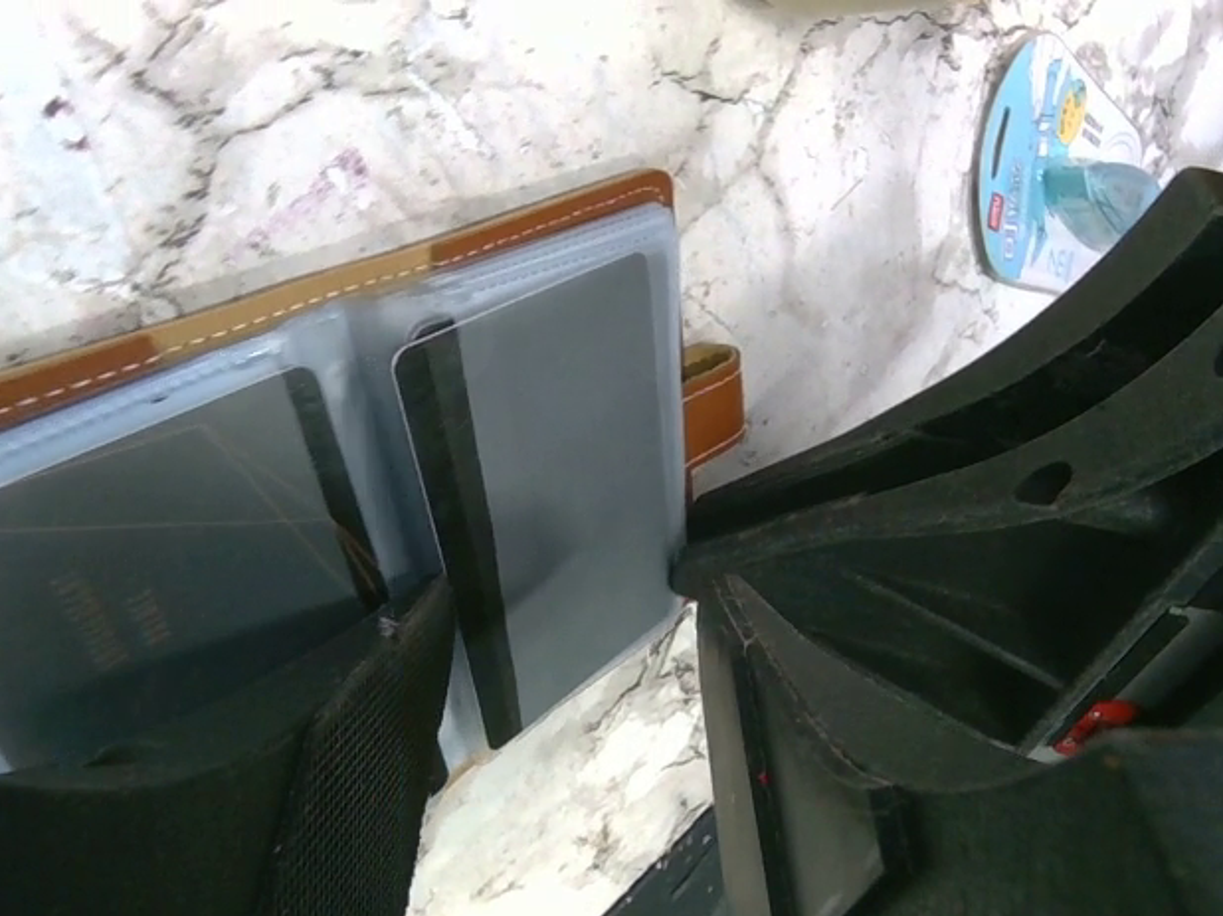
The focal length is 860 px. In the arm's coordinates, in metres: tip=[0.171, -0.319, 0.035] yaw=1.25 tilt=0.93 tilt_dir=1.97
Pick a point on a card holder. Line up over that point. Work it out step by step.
Card holder: at (88, 533)
Where the gripper would land: (529, 571)
Error right in the picture ~ -0.069 m
Error up in the picture ~ 0.027 m
Picture right, in the arm's axes = (cos(yaw), sin(yaw)) = (cos(1.25), sin(1.25)) = (0.315, 0.949)
Picture up, in the arm's axes = (-sin(yaw), cos(yaw)) = (-0.949, 0.315)
Move = error right * picture right + error up * picture up = -0.069 * (0.315, 0.949) + 0.027 * (-0.949, 0.315) = (-0.047, -0.057) m
Goal = tip + move = (0.171, -0.319) + (-0.047, -0.057) = (0.124, -0.376) m
Distance to move = sqrt((-0.047)**2 + (-0.057)**2) = 0.074 m
Already lined up (within 0.02 m)? 0.074 >= 0.02, so no
